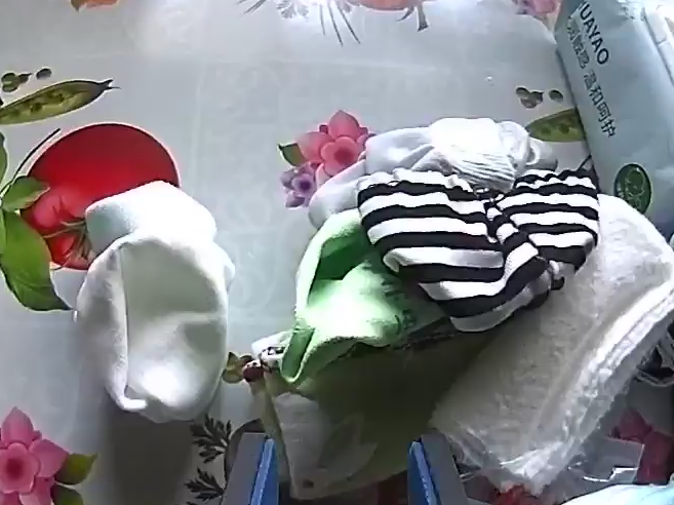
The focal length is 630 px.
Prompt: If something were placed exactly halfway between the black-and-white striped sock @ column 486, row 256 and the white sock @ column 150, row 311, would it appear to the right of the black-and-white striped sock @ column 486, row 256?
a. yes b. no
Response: b

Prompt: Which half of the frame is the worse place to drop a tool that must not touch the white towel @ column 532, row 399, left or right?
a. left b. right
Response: b

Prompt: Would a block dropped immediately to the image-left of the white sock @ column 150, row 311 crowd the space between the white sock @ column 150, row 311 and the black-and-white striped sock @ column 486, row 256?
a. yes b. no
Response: b

